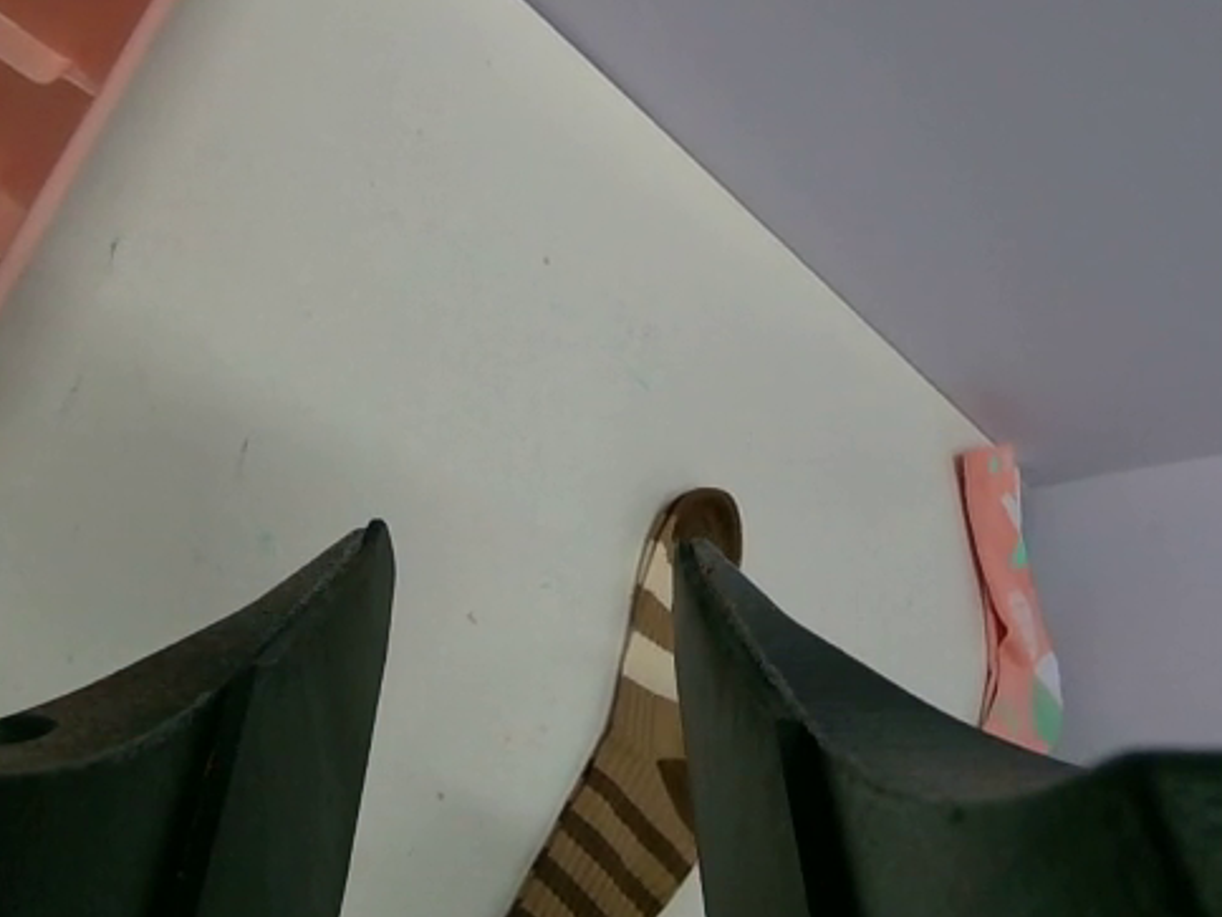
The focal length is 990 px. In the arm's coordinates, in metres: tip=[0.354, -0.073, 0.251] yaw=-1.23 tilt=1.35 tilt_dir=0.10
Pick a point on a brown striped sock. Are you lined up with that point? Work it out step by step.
Brown striped sock: pixel (614, 860)
Going straight down, the gripper lands at: (4, 678)
Gap right in the picture ≈ 0.278 m
Gap up in the picture ≈ -0.056 m
Picture right, in the arm's axes = (cos(yaw), sin(yaw)) = (cos(-1.23), sin(-1.23)) = (0.334, -0.942)
Picture up, in the arm's axes = (-sin(yaw), cos(yaw)) = (0.942, 0.334)
Move = gap right × picture right + gap up × picture up = 0.278 × (0.334, -0.942) + (-0.056) × (0.942, 0.334) = (0.040, -0.281) m
Target = tip + move = (0.354, -0.073) + (0.040, -0.281) = (0.394, -0.354) m
Length of the move = √(0.040² + (-0.281)²) = 0.284 m
Lined up (within 0.02 m)? 0.284 ≥ 0.02, so no
